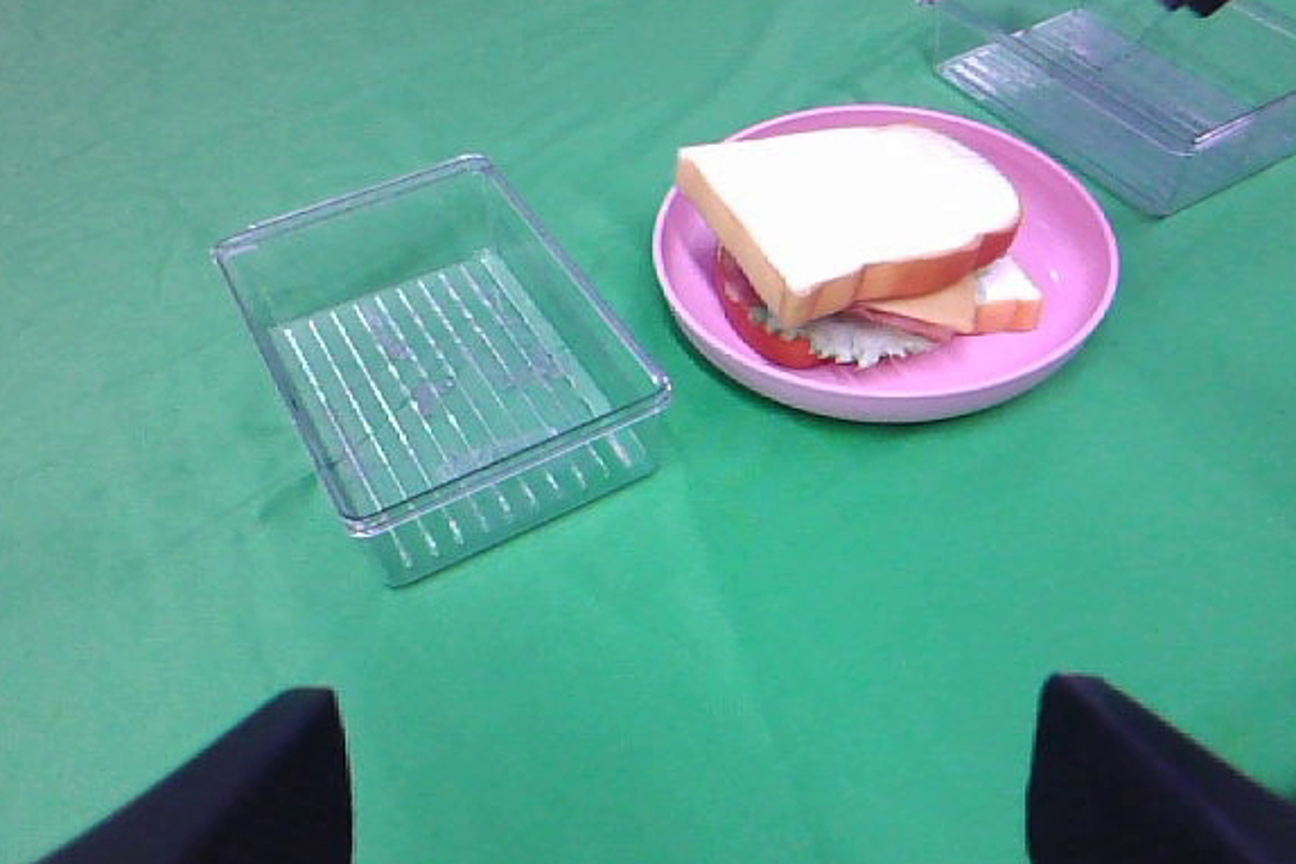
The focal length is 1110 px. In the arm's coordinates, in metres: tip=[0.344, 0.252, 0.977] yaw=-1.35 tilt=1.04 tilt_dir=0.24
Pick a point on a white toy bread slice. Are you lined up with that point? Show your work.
White toy bread slice: pixel (836, 217)
Going straight down, the gripper lands: below the picture
Error right in the picture ≈ 0.063 m
Error up in the picture ≈ 0.331 m
Picture right, in the arm's axes = (cos(yaw), sin(yaw)) = (cos(-1.35), sin(-1.35)) = (0.219, -0.976)
Picture up, in the arm's axes = (-sin(yaw), cos(yaw)) = (0.976, 0.219)
Move = error right × picture right + error up × picture up = 0.063 × (0.219, -0.976) + 0.331 × (0.976, 0.219) = (0.337, 0.011) m
New position = tip + move = (0.344, 0.252) + (0.337, 0.011) = (0.681, 0.263) m
Length of the move = √(0.337² + 0.011²) = 0.337 m
Lined up (within 0.02 m)? 0.337 ≥ 0.02, so no
